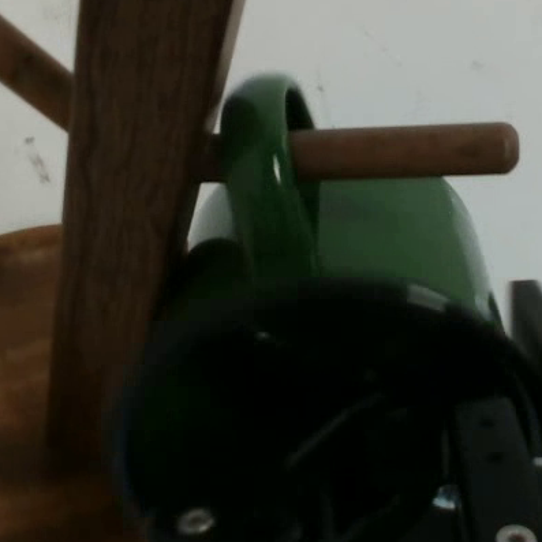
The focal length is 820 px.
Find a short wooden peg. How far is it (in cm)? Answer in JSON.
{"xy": [406, 150], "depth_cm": 15.4}
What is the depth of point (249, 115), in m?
0.164
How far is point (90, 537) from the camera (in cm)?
23.0
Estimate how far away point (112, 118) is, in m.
0.153
